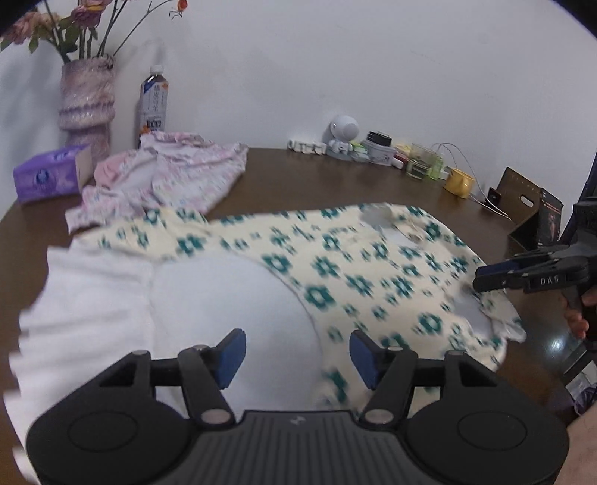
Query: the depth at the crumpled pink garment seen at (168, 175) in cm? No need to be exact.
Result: 36 cm
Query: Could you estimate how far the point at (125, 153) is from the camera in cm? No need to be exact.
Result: 40 cm
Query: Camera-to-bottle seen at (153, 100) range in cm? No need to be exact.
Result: 44 cm
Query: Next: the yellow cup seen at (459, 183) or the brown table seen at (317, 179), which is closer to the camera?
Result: the brown table
